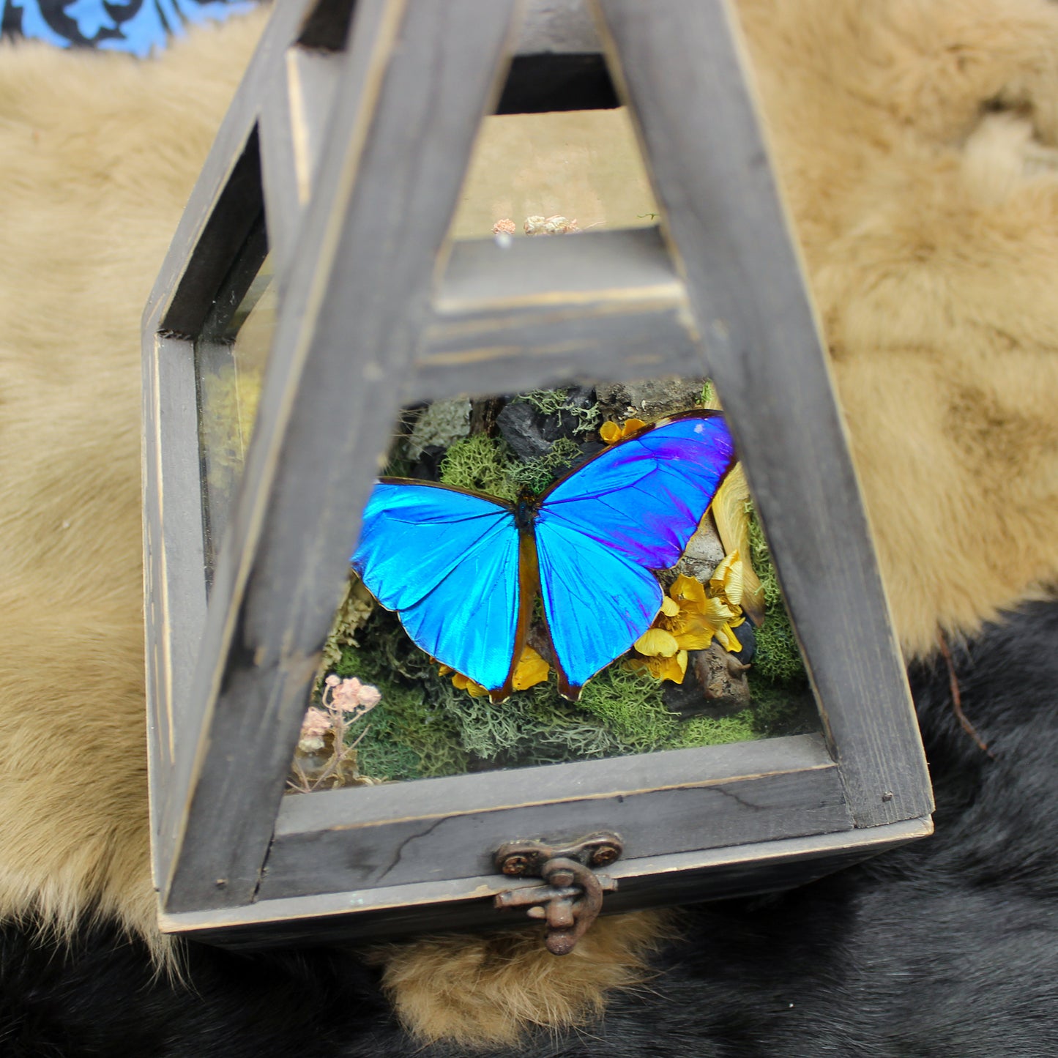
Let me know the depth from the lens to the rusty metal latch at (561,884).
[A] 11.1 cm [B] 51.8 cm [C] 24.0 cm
C
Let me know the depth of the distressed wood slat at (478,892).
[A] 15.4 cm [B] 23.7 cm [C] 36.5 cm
B
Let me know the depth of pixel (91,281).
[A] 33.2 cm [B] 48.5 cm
A
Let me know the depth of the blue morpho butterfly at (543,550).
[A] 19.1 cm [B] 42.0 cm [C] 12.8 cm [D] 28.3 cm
D
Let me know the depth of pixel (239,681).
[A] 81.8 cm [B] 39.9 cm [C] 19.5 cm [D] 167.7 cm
C
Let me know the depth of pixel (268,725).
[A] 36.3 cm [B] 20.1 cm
B
